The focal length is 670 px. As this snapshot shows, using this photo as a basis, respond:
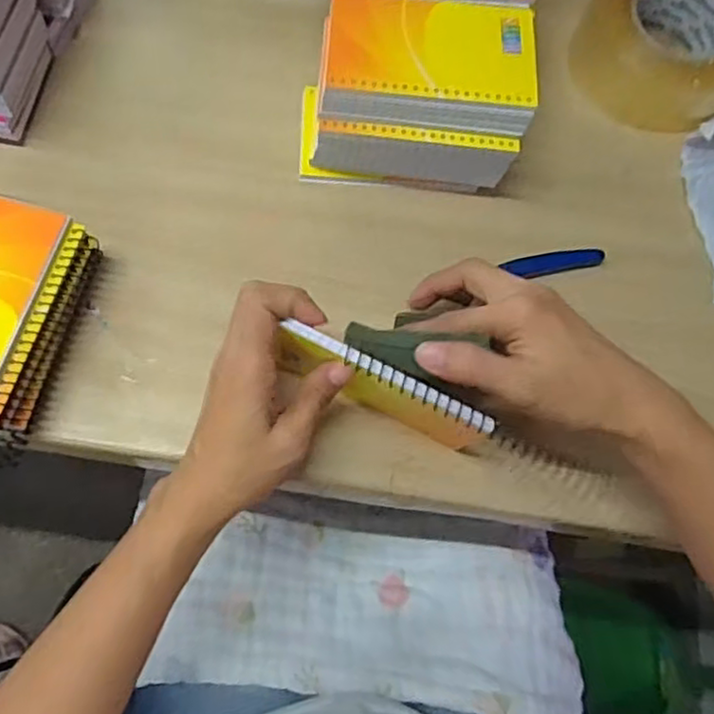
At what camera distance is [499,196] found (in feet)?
1.64

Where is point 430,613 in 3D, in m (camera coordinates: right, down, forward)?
(0.055, 0.203, 0.552)

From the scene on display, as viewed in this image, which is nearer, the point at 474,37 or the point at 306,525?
the point at 474,37

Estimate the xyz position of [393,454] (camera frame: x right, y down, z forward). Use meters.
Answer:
(0.020, 0.060, 0.424)

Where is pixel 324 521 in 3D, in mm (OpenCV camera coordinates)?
(-32, 145, 603)

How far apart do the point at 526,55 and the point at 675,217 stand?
0.17 metres

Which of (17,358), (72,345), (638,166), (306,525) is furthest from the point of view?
(306,525)

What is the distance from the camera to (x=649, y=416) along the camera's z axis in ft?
1.14

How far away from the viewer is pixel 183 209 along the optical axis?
0.46 meters

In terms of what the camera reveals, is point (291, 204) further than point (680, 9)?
No

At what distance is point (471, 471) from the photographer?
1.415ft

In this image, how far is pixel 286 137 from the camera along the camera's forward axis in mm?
493

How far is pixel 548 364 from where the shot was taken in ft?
1.13

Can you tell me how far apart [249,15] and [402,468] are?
0.38 meters

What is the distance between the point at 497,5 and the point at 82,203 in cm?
30.8

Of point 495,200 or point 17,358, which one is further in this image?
point 495,200

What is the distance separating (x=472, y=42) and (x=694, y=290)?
0.23 meters

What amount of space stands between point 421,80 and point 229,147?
152 millimetres

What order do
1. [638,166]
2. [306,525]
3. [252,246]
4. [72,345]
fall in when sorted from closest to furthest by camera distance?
[72,345] < [252,246] < [638,166] < [306,525]

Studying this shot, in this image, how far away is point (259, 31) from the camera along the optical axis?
525mm

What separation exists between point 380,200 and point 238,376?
0.21 metres

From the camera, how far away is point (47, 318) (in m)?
0.38

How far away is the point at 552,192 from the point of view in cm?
50.4
